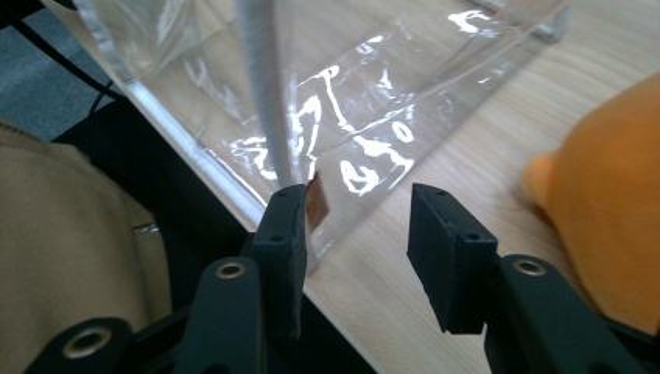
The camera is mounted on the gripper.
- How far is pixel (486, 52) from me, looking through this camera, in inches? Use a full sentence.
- The z-distance from the camera to pixel (486, 52) is 9.7 inches.
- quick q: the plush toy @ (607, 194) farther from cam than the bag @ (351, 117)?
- nope
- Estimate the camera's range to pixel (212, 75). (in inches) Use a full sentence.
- Along the camera's viewing axis, pixel (212, 75) is 10.1 inches out.
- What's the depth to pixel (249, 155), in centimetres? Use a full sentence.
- Pixel (249, 155) lies at roughly 22.2 centimetres from the camera.
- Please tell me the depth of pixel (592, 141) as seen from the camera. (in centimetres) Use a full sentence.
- The estimated depth of pixel (592, 141) from the camera is 14.1 centimetres.
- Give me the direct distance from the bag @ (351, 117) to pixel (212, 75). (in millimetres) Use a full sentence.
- Pixel (212, 75) lies at a distance from the bag @ (351, 117) of about 113 millimetres.
